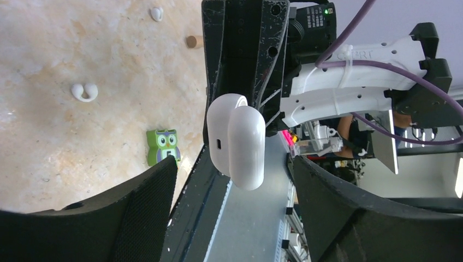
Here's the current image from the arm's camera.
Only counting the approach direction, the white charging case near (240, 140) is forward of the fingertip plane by 0.7 cm.
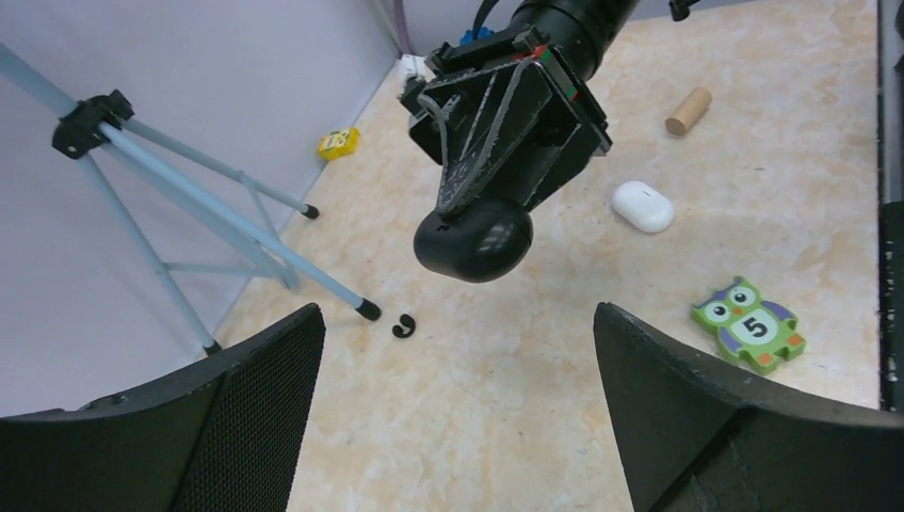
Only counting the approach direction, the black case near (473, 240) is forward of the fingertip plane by 3.9 cm.
